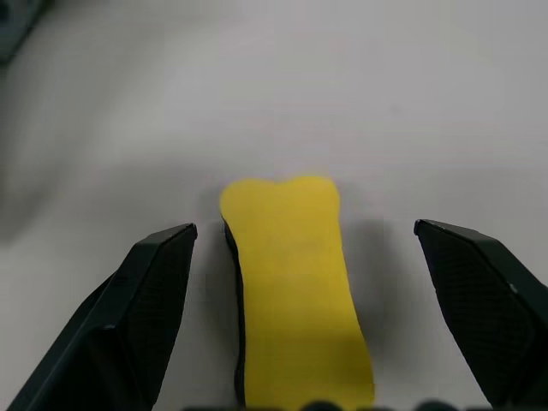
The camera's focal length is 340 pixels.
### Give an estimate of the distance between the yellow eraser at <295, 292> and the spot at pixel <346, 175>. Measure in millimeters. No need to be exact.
51 mm.

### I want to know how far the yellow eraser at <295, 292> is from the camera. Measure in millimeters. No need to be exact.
94 mm.

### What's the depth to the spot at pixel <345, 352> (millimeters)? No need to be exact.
86 mm.

